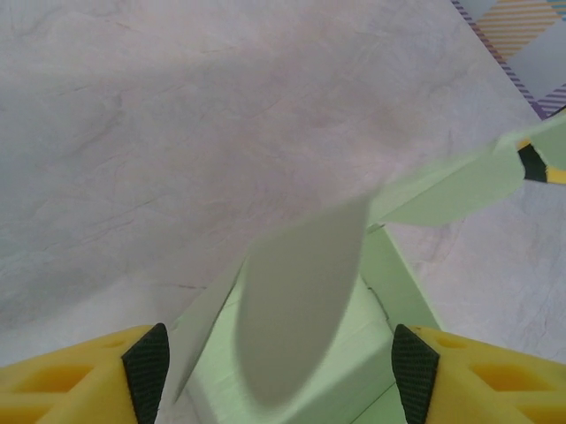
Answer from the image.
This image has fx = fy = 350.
Query: Checking: how far is point (130, 231) from my camera right now, in meters? Roughly is fine. Return JSON.
Result: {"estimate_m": 0.21}
Query: Checking: how far is the box at (355, 345) from my camera right now, in meters? Roughly is fine. Return JSON.
Result: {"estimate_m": 0.24}
Query: Checking: how far is point (546, 233) from my camera right now, in meters? Roughly is fine. Return JSON.
Result: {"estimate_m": 0.40}
Query: Checking: how far is point (191, 305) from my camera right now, in meters? Roughly is fine. Return JSON.
Result: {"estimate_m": 0.20}
Query: Checking: how far is point (454, 309) from my camera right now, in meters? Roughly is fine. Return JSON.
Result: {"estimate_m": 0.29}
Query: Checking: how far is point (535, 245) from my camera right now, in meters? Roughly is fine. Return JSON.
Result: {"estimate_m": 0.38}
